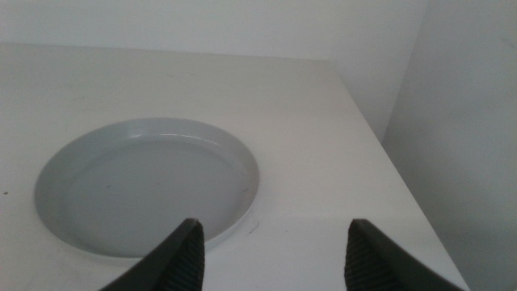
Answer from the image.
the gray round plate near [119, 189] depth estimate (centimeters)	32.8
